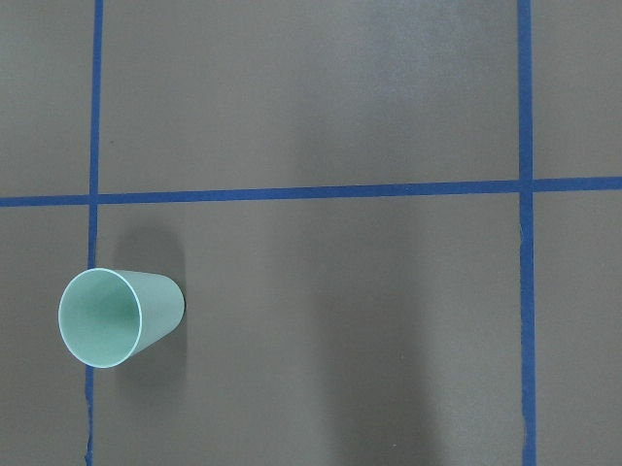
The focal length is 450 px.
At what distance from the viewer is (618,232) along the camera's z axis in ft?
1.128

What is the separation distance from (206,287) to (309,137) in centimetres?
17.0

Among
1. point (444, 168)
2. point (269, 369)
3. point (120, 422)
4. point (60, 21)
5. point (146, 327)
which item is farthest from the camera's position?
point (60, 21)

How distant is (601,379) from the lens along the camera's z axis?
0.344m

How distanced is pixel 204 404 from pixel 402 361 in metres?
0.189

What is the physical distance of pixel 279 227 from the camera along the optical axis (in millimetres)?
408

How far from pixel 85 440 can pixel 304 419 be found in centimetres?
23.1

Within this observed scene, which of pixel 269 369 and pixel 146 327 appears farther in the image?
pixel 269 369

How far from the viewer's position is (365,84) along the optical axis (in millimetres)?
392

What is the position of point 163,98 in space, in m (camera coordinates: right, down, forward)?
(-0.144, -0.130, 0.438)

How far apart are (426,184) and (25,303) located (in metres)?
0.423

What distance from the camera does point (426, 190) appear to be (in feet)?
1.243

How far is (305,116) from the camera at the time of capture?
40.4 cm

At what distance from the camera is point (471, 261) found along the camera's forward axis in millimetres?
368

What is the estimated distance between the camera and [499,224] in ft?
1.196

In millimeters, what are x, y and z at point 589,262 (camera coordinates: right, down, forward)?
(216, 24, 348)

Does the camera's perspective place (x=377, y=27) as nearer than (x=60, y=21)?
Yes

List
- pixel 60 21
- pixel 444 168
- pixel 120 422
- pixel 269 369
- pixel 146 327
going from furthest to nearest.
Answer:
pixel 60 21 > pixel 120 422 > pixel 269 369 > pixel 444 168 > pixel 146 327

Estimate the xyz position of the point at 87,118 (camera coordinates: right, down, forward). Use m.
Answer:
(-0.228, -0.115, 0.458)

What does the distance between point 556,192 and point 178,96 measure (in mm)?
348

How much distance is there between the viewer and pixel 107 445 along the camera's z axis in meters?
0.442

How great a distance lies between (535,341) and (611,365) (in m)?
0.057

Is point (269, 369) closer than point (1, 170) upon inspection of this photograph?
Yes
